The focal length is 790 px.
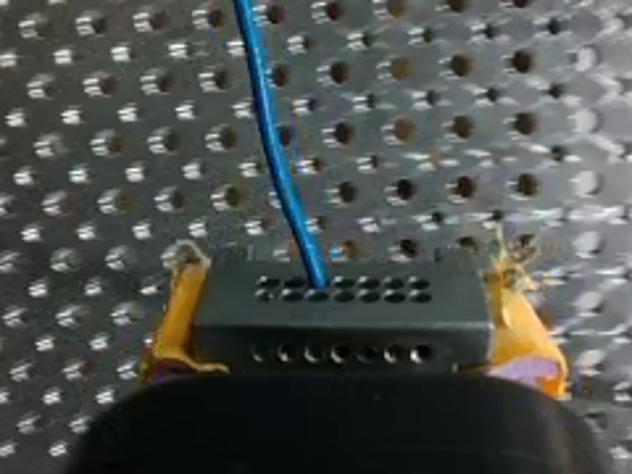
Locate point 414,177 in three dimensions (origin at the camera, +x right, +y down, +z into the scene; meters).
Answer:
(0.033, -0.020, 0.265)

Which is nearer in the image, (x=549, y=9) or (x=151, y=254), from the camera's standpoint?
(x=549, y=9)

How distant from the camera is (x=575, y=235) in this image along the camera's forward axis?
26.0 cm

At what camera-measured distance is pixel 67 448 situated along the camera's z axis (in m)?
0.297

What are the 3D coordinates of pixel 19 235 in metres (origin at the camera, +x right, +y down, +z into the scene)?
(-0.106, 0.000, 0.287)

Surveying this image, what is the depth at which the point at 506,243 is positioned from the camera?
26.3 centimetres

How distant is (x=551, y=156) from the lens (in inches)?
10.18

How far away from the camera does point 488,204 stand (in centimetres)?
26.3

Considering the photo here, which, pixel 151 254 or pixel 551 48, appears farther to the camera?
pixel 151 254

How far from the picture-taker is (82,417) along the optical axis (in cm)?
29.5

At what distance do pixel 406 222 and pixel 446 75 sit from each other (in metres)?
0.051

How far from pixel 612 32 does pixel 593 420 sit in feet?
0.423

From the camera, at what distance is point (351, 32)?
0.860ft

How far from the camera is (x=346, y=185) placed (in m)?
0.271

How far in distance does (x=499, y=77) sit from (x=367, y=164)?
0.052m

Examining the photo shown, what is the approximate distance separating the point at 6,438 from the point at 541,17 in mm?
243
